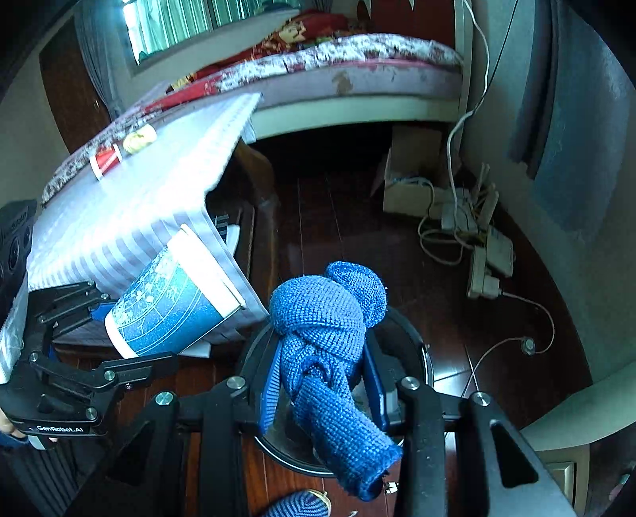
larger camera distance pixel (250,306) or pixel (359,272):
pixel (250,306)
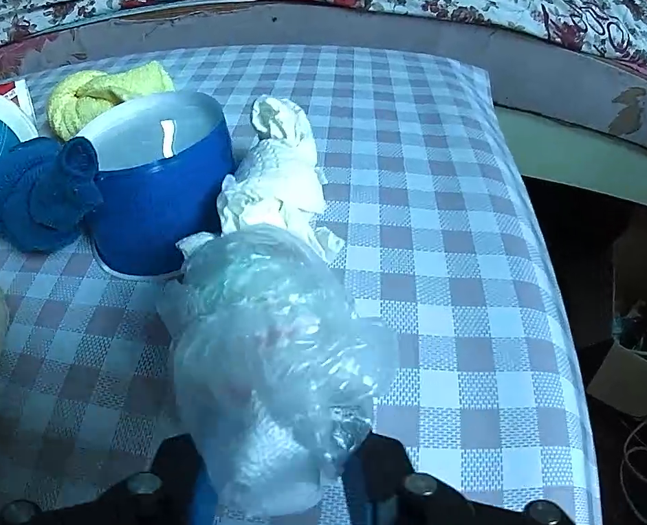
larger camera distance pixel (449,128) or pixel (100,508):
pixel (449,128)
